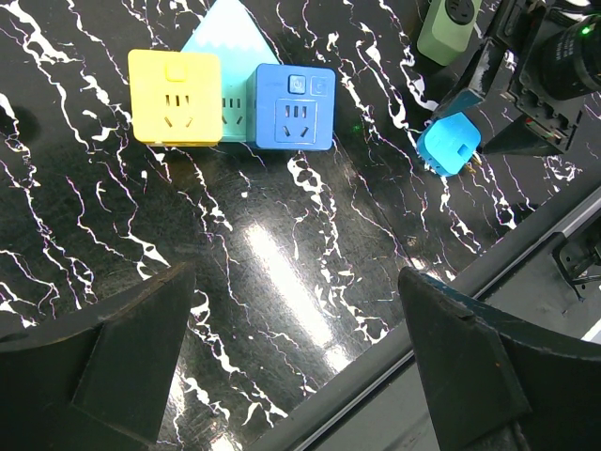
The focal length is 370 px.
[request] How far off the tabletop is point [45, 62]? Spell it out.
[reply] Zero millimetres
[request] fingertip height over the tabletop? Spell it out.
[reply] Two hundred millimetres
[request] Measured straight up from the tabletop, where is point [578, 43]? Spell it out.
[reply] One hundred forty-seven millimetres
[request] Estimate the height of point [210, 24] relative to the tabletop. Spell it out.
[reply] Forty-eight millimetres
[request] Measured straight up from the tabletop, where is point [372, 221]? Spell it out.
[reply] Zero millimetres
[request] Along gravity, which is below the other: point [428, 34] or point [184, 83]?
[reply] Point [428, 34]
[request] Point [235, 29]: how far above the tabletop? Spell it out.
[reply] Forty-eight millimetres
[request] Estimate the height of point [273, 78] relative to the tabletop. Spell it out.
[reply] Ninety-nine millimetres
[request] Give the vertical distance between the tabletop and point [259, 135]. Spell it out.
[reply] Eighty-eight millimetres
